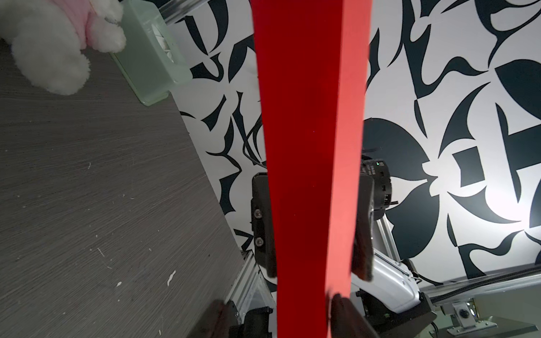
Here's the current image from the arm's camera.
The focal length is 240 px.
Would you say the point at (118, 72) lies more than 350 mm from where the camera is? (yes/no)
Yes
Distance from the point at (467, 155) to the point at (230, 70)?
About 717 mm
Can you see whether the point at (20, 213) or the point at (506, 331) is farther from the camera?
The point at (506, 331)
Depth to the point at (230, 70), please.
About 754 mm
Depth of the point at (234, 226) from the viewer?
About 849 mm
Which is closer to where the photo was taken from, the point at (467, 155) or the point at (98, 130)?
The point at (98, 130)
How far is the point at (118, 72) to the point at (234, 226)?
About 533 mm
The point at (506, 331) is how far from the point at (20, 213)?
About 996 mm
